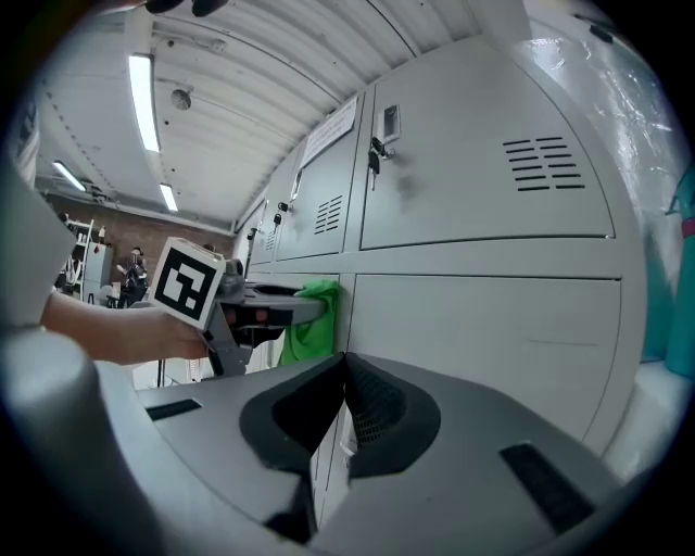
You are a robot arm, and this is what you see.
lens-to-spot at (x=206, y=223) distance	342.2cm
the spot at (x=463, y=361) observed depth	11.4cm
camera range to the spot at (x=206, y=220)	343.9cm
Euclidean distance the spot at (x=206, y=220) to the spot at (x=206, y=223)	7.6cm
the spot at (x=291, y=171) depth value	49.6cm
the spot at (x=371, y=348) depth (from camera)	18.1cm
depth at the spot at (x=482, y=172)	11.9cm
